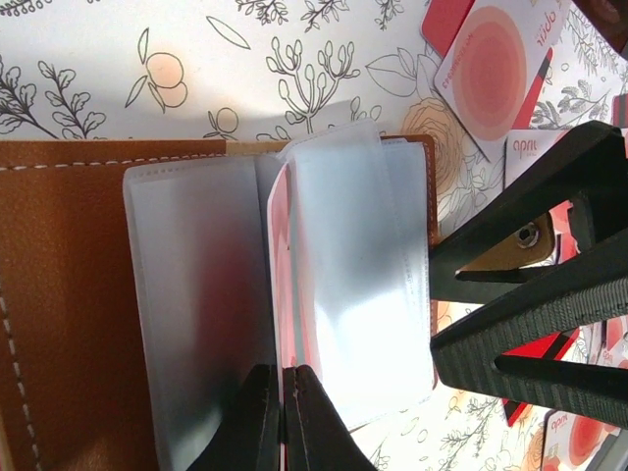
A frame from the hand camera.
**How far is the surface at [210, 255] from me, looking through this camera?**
About 9.2 cm.

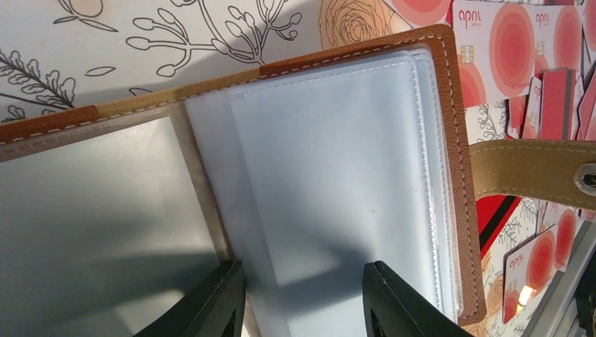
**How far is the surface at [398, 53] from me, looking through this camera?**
About 8.3 cm.

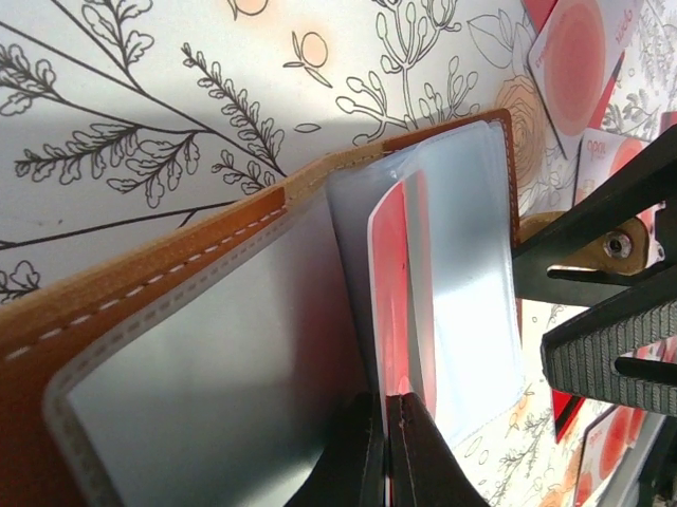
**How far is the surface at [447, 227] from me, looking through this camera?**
About 12.2 cm.

